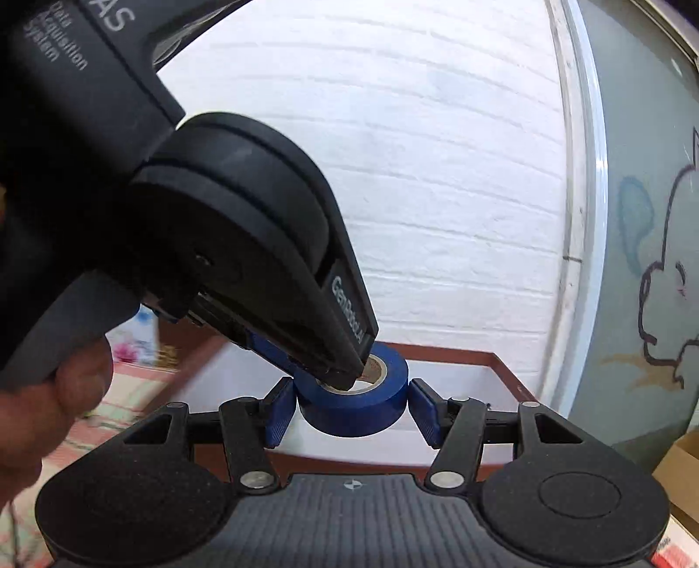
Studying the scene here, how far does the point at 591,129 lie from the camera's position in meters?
0.442

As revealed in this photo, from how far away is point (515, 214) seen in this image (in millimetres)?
493

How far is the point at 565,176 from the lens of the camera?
48.9 centimetres

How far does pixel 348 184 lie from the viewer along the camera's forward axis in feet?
1.515

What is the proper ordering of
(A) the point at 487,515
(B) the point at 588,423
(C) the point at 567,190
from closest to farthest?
1. (A) the point at 487,515
2. (C) the point at 567,190
3. (B) the point at 588,423

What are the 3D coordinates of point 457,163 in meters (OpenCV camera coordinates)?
(0.167, -0.232, 0.471)

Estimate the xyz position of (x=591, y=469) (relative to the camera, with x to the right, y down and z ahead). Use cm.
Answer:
(5.1, 3.5, 4.9)

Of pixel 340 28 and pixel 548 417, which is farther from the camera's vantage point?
pixel 340 28

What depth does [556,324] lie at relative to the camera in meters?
0.526

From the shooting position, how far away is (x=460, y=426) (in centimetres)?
7.9

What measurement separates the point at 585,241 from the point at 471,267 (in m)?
0.253

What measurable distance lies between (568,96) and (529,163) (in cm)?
21.8

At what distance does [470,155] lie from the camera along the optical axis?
0.470 m

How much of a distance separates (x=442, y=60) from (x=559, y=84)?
0.276 metres

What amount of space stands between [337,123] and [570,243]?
18.17 inches

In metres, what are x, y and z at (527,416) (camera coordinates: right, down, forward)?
(0.050, 0.031, 0.079)

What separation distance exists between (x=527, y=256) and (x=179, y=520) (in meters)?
0.587

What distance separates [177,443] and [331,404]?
0.070 metres

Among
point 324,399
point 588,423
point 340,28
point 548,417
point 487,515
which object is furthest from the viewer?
point 588,423

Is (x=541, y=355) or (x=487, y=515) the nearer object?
(x=487, y=515)

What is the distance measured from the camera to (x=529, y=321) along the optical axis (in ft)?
1.728

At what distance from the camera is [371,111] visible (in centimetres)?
44.5

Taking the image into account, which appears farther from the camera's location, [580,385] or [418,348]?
[580,385]
